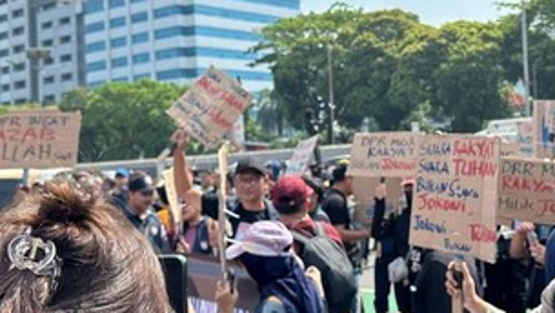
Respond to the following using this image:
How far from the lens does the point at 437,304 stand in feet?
17.5

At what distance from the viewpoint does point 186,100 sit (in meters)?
10.2

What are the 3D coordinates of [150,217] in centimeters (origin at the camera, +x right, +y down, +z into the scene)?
(-126, 61, 871)

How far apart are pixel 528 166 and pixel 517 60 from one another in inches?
1759

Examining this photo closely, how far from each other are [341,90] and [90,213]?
58.1 meters

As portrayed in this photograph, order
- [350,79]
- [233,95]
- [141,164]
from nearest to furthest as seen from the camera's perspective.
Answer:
[233,95], [141,164], [350,79]

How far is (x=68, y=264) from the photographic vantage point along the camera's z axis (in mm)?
1483

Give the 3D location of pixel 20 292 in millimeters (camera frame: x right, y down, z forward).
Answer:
(-405, 215, 1424)

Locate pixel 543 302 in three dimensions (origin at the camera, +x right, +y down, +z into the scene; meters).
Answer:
(1.14, 0.63, 3.52)

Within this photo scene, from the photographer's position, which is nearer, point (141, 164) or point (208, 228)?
point (208, 228)

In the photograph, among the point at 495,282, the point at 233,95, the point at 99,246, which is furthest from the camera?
the point at 233,95

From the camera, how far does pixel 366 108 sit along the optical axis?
5618 centimetres

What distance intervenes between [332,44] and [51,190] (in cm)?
6004

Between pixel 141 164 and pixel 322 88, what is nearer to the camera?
pixel 141 164

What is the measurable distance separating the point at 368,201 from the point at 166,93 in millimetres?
60782

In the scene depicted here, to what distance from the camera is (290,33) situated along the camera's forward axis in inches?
2548

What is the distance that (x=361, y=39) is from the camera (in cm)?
5801

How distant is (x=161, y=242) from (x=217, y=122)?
2.28 meters

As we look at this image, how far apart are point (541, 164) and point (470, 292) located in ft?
9.37

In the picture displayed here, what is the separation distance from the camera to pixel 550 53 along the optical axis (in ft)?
151

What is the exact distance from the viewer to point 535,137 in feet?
30.4

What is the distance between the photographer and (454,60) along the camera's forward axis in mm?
49964

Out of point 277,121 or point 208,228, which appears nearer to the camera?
point 208,228
